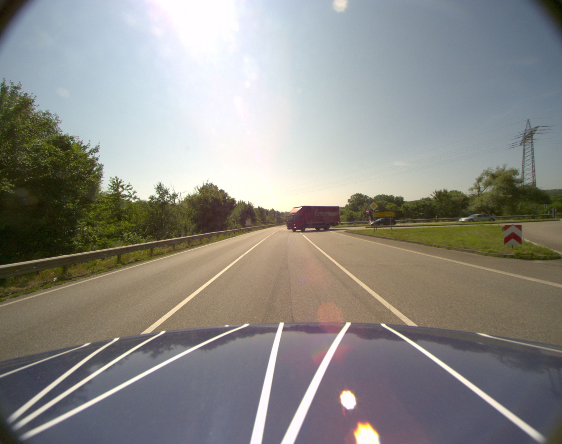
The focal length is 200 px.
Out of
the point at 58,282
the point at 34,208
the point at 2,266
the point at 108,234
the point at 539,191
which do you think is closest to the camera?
the point at 58,282

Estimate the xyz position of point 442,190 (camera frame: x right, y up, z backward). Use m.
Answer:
(39.01, 8.18, -47.92)

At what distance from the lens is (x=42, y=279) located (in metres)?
5.70

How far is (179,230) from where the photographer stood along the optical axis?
21830mm

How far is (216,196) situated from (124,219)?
12.5m

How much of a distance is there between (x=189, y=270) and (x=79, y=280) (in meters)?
3.22

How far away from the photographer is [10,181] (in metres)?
7.45

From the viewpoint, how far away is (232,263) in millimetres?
8031

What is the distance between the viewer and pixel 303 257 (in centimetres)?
913

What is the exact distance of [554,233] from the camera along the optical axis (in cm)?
1489

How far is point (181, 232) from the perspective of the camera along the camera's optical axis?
73.0 feet

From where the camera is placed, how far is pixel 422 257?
827 cm

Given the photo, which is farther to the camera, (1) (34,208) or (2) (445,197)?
(2) (445,197)

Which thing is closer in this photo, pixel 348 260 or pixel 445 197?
pixel 348 260

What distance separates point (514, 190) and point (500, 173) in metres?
6.27

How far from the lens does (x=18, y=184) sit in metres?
7.03

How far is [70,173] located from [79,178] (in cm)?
68

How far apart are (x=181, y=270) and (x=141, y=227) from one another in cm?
1797

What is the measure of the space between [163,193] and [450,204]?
61.2m

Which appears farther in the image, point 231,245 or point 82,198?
point 231,245

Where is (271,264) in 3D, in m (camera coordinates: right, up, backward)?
(-0.41, -1.58, -7.73)

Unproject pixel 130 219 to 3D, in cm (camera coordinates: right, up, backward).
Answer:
(-1451, 42, -1890)

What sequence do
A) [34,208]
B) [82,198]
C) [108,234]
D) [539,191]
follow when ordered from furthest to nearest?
[539,191]
[108,234]
[82,198]
[34,208]
